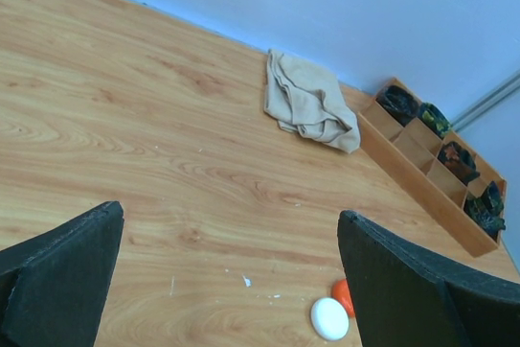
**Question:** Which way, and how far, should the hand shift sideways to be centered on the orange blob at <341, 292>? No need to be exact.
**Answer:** right: 142 mm

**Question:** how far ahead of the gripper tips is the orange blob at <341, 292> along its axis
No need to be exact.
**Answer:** 107 mm

